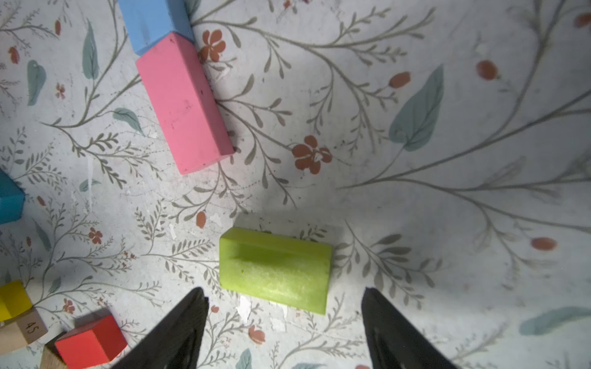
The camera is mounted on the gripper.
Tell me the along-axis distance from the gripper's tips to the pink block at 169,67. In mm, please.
About 53 millimetres, forward only.
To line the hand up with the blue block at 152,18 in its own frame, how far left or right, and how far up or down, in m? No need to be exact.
Aligning the claw with the blue block at 152,18 in the gripper's own frame takes 0.07 metres to the left and 0.11 metres up.
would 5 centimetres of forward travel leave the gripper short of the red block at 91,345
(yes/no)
no
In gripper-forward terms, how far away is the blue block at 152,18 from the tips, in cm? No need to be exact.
6 centimetres in the pointing direction.
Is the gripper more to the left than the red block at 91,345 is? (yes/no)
no
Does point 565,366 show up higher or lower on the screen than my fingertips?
Point 565,366 is lower in the frame.
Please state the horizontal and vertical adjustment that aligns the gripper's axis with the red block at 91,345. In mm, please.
To center the red block at 91,345 on the tool axis, the gripper moves 157 millimetres to the left and 96 millimetres down.
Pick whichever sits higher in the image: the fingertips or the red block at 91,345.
In the image, the fingertips appear higher than the red block at 91,345.
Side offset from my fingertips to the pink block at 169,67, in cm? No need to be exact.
6 centimetres to the left to line up with the pink block at 169,67.
